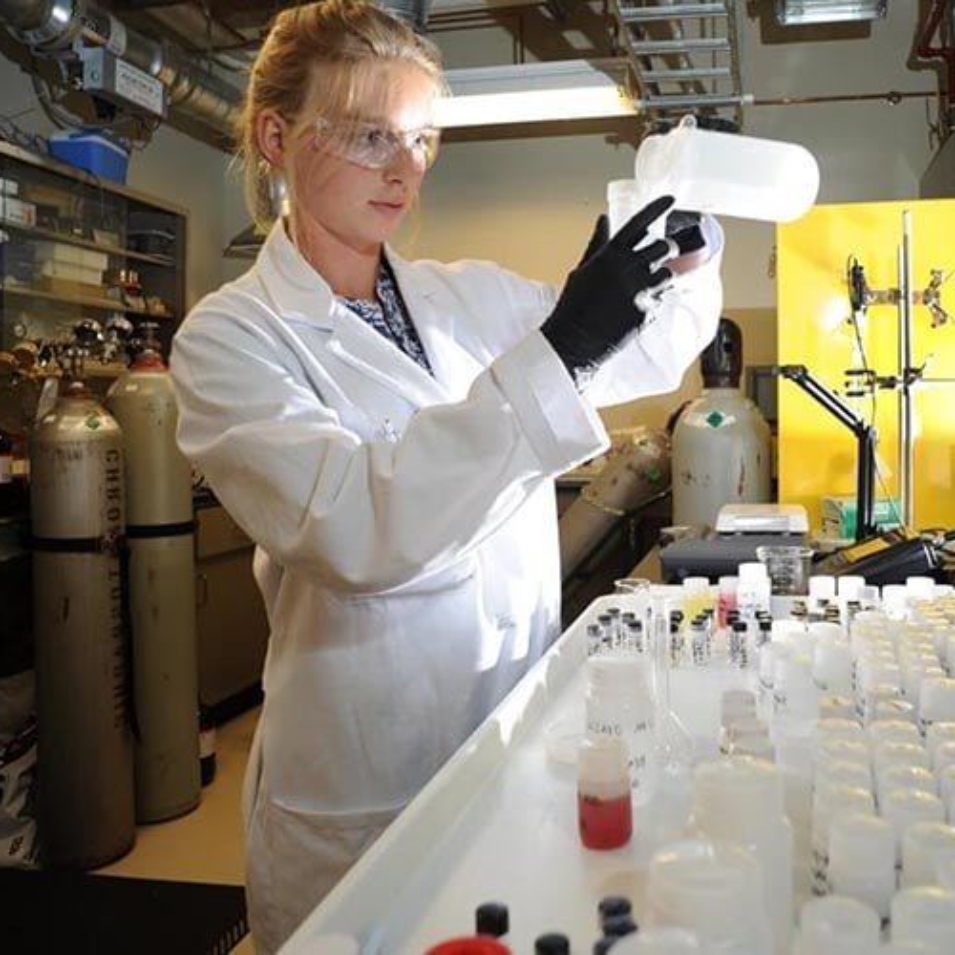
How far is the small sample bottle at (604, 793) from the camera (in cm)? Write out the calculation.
Edge pixels: (604, 735), (604, 852)
True span ≈ 8.1 cm
Span in the image = 852 − 735 = 117 px
Focal length ≈ 900 px
Depth = focal length × true span / span in the image = 900 × 8.1 / 117 = 62.3 cm
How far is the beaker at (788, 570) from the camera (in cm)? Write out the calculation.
Edge pixels: (757, 555), (813, 555)
True span ≈ 9.8 cm
Span in the image = 813 − 757 = 56 px
Depth = focal length × true span / span in the image = 900 × 9.8 / 56 = 157.5 cm
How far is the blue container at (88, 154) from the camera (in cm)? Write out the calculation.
Edge pixels: (47, 141), (127, 175)
True span ≈ 29.6 cm
Span in the image = √((127 − 47)² + (175 − 141)²) = 87 px
Depth = focal length × true span / span in the image = 900 × 29.6 / 87 = 306.2 cm
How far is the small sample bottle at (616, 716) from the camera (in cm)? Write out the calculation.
Edge pixels: (638, 653), (638, 800)
True span ≈ 11.9 cm
Span in the image = 800 − 653 = 147 px
Depth = focal length × true span / span in the image = 900 × 11.9 / 147 = 72.9 cm
